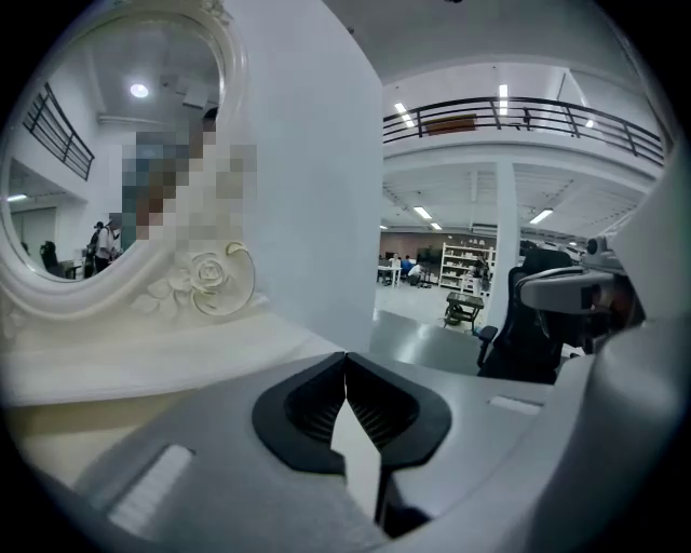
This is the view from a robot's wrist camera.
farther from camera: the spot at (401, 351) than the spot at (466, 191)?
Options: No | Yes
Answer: No
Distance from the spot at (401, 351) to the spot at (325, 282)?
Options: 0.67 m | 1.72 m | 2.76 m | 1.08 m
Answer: 1.72 m
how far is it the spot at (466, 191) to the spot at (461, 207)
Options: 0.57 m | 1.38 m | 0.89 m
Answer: 0.89 m
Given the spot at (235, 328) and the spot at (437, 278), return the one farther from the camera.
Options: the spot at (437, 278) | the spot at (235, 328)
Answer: the spot at (437, 278)
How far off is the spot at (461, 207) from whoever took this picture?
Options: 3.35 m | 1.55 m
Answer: 3.35 m
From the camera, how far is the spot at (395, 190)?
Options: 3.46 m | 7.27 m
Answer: 3.46 m
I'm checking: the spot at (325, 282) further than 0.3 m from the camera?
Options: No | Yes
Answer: Yes
